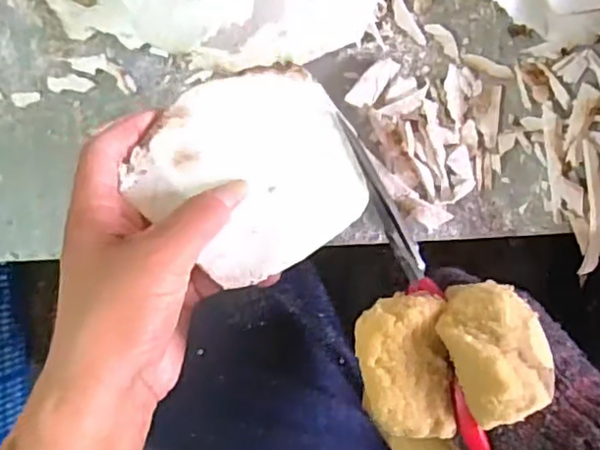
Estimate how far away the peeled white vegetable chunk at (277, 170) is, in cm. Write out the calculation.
Edge pixels: (145, 219), (326, 93)
Actual size: about 11.0 cm
Size in the image = sqrt((326 - 145)^2 + (219 - 93)^2) = 221 px
Focal length: about 640 px
Distance from the camera = focal length * actual size / size in the image = 640 * 11.0 / 221 = 31.9 cm
